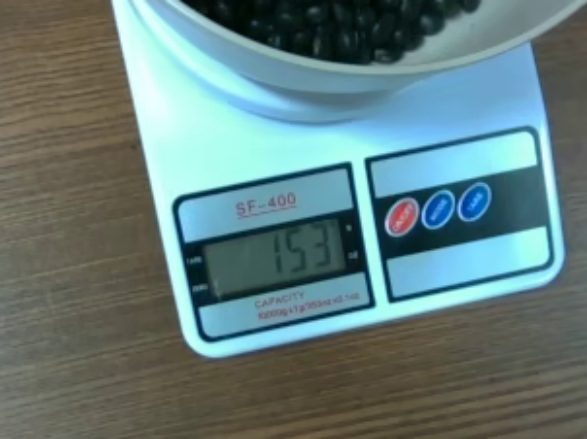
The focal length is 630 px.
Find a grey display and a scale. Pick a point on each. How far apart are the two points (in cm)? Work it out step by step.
Grey display: pixel (294, 253), depth ≈ 23.6 cm
Scale: pixel (368, 220), depth ≈ 23.7 cm
Gap across the image ≈ 3.0 cm
Depth gap = 23.7 - 23.6 = 0.1 cm
Straight-line distance = sqrt(gap across the image^2 + depth gap^2) = sqrt(3.0^2 + 0.1^2) = 3.0 cm
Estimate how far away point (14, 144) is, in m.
0.249
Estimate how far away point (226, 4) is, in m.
0.199
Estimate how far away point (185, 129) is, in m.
0.229
